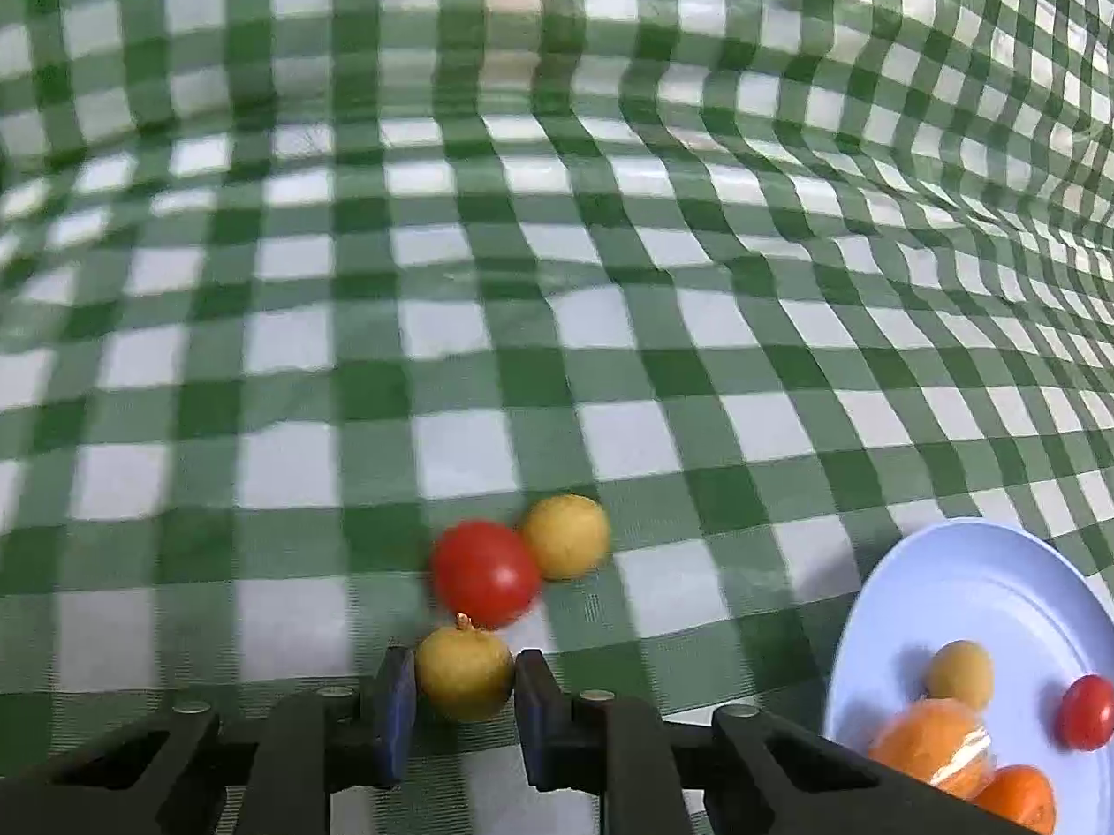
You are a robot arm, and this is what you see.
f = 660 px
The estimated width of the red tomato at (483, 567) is 30 mm.
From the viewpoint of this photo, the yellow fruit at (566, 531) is 204 mm away.
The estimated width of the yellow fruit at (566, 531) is 27 mm.
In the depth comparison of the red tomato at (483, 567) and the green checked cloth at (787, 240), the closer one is the red tomato.
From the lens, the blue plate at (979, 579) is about 208 mm away.
